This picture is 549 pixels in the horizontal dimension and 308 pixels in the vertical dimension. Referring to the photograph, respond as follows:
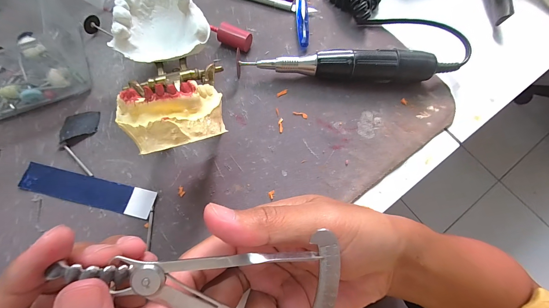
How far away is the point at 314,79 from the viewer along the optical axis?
231 mm

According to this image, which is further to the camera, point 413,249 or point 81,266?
point 413,249

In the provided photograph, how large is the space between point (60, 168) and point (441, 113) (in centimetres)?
32.5

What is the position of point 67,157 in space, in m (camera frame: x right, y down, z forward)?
(-0.165, 0.002, 0.197)

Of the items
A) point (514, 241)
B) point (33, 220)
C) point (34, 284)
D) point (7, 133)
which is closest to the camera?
point (34, 284)

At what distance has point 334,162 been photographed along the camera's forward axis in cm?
20.5

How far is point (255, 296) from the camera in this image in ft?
0.447

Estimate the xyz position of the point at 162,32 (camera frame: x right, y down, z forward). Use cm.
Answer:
(-9.2, -10.0, 20.2)

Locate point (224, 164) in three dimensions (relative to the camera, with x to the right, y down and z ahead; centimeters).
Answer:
(-4.1, 0.9, 20.1)

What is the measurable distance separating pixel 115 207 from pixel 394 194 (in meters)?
0.217

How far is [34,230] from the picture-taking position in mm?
175

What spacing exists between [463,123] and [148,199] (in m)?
0.286

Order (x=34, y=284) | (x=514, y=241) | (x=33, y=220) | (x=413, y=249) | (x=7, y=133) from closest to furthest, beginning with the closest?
1. (x=34, y=284)
2. (x=413, y=249)
3. (x=33, y=220)
4. (x=7, y=133)
5. (x=514, y=241)

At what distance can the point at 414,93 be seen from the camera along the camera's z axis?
9.18 inches

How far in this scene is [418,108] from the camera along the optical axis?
22.7 cm

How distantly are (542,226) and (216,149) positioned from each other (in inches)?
51.96

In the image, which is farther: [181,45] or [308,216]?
[181,45]

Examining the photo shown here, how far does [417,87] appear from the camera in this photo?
0.236 meters

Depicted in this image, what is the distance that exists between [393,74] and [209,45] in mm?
175

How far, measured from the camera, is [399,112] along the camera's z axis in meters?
0.225

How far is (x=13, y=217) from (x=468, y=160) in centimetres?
140.1

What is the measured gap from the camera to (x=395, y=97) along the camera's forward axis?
0.752ft

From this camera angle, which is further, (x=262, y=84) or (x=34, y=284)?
(x=262, y=84)
